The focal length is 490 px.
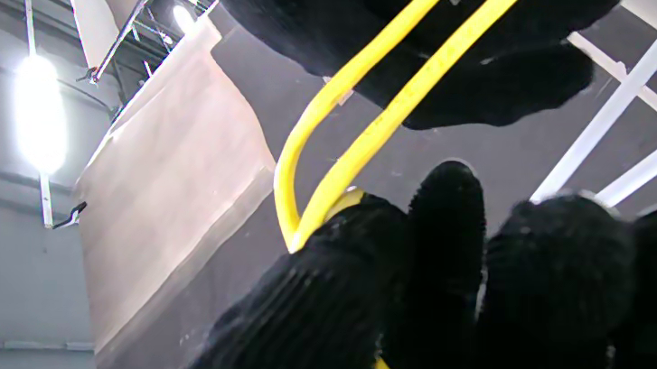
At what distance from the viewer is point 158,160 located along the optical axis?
3.481 ft

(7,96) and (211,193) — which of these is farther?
(7,96)

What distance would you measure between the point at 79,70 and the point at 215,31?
2.860m

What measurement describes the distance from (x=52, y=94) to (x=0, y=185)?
819mm

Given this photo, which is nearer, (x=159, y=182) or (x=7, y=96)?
(x=159, y=182)

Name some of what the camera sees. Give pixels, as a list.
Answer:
- strands (409,99)

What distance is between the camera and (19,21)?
3562mm

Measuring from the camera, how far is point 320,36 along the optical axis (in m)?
0.157

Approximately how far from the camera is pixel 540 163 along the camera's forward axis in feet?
1.761

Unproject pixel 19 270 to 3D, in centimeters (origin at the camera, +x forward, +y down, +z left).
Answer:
(235.4, 39.8, 140.1)

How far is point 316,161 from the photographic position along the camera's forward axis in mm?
752

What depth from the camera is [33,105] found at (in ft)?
10.122

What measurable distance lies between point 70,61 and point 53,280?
5.732ft

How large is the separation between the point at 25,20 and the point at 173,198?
10.927 feet

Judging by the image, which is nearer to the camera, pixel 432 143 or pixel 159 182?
pixel 432 143

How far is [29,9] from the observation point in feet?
11.943

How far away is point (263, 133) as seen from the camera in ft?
2.808

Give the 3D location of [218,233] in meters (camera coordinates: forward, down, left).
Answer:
(0.862, 0.085, 0.186)
